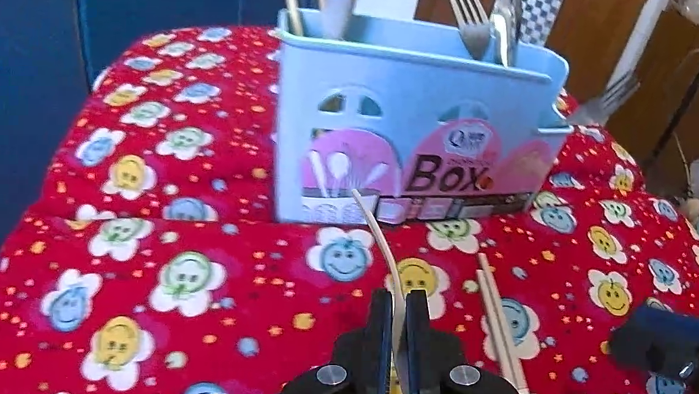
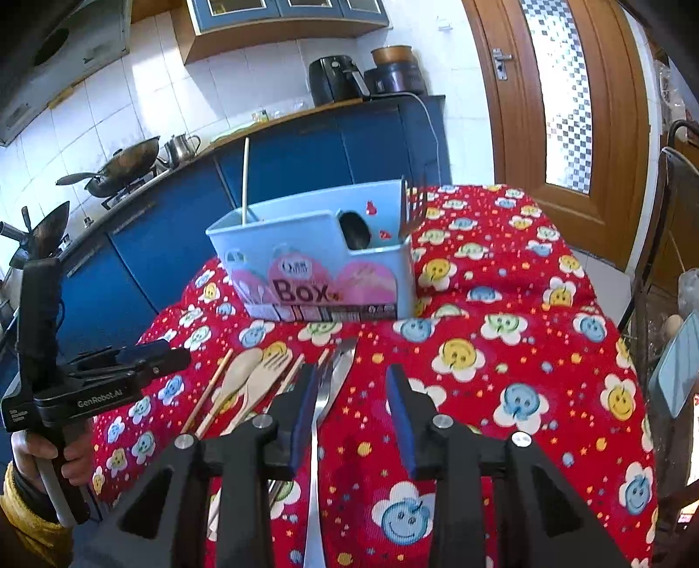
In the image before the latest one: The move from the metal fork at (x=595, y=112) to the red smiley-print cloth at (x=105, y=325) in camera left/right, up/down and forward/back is 28.0 centimetres to the left, 12.2 centimetres down and 9.1 centimetres back.
